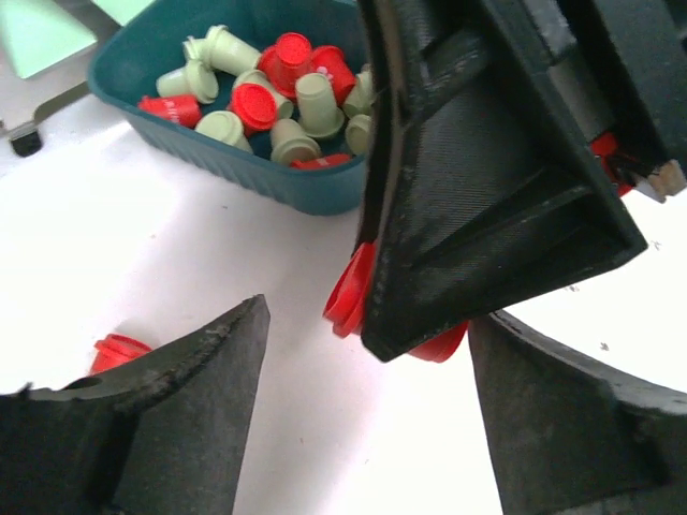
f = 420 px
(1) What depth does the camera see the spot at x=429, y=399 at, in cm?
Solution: 23.9
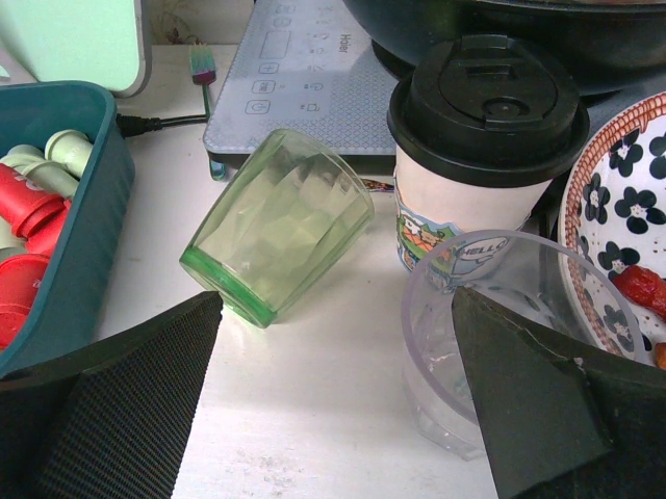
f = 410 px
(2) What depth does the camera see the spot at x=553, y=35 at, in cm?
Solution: 19.4
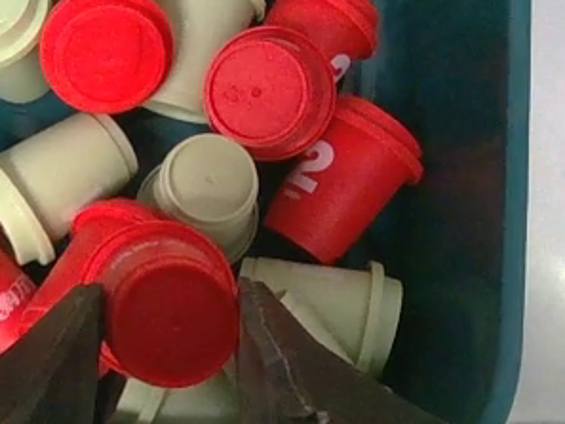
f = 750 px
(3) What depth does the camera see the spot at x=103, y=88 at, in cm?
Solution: 19.2
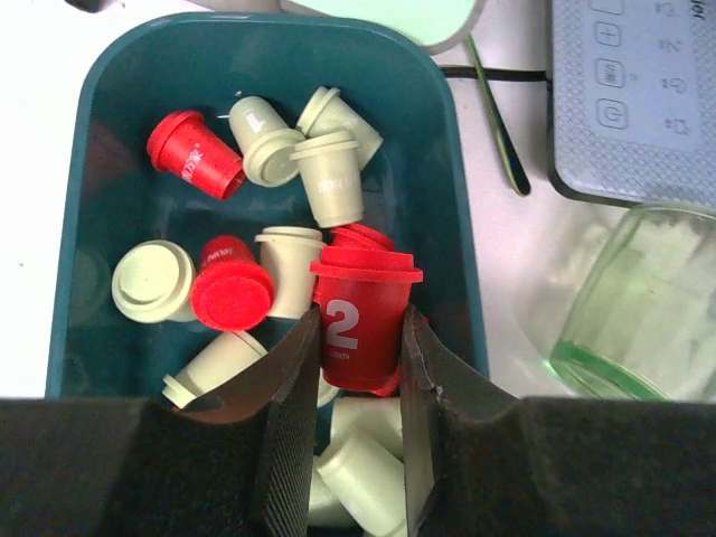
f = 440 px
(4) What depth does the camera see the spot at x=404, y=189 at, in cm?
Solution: 25.1
